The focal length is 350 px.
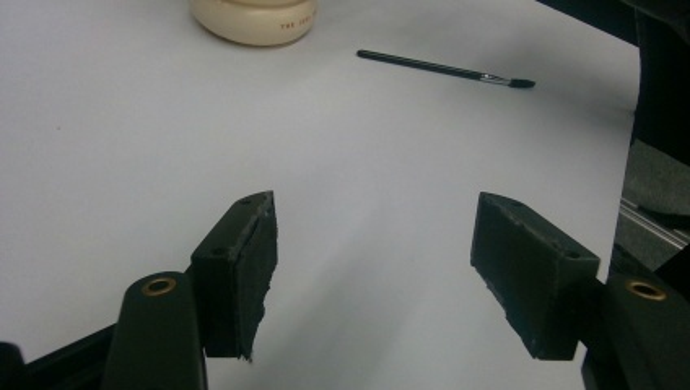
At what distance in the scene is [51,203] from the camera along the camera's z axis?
0.17m

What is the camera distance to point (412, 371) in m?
0.16

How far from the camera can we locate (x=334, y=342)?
0.521 feet

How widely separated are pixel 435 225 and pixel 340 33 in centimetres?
20.6

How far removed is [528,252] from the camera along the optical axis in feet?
0.25

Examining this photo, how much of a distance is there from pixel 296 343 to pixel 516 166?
0.20 metres

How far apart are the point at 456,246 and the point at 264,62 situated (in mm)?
195

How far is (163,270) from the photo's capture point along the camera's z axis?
6.42 inches

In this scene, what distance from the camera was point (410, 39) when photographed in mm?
337

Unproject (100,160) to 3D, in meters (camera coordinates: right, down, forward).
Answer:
(-0.133, -0.019, 0.191)

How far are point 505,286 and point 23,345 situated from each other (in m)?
0.17

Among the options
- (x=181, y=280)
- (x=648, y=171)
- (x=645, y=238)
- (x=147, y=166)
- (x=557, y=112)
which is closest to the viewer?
(x=181, y=280)

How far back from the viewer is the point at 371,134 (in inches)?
9.72

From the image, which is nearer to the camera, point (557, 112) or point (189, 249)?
point (189, 249)

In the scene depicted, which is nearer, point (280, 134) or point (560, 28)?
point (280, 134)

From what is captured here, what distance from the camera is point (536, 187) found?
24.8 centimetres

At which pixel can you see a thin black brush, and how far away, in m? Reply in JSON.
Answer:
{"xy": [445, 69], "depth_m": 0.312}

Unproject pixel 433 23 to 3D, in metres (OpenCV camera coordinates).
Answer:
(0.095, -0.180, 0.369)
